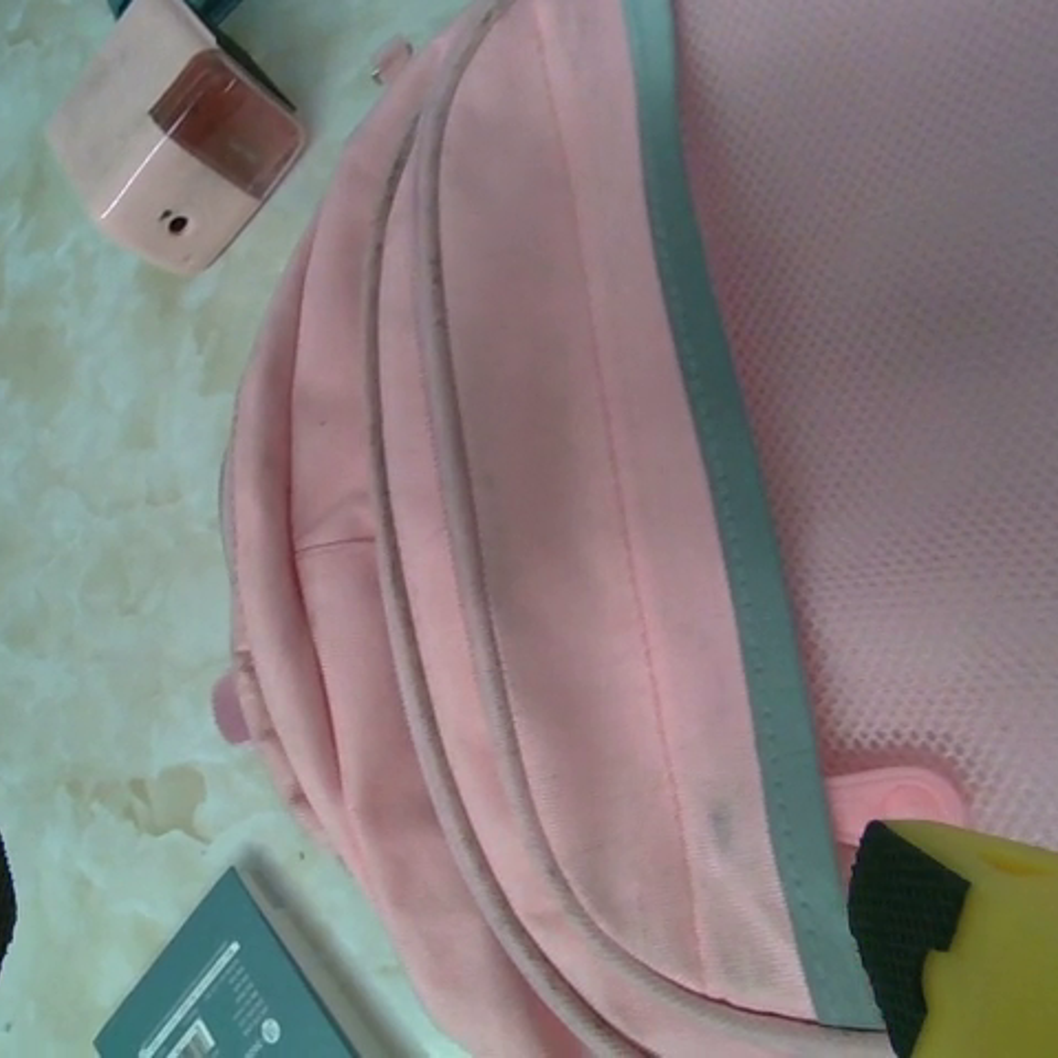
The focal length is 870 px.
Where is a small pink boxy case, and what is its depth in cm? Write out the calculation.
Pixel: (170, 142)
Edge pixels: (91, 213), (237, 67)
Apparent size = sqrt((237 - 91)**2 + (213 - 67)**2) = 206 px
Real size ~ 7.3 cm
Depth = focal length * real size / apparent size = 870 * 7.3 / 206 = 30.8 cm
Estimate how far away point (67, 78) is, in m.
0.420
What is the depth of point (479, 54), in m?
0.198
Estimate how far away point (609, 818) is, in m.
0.169
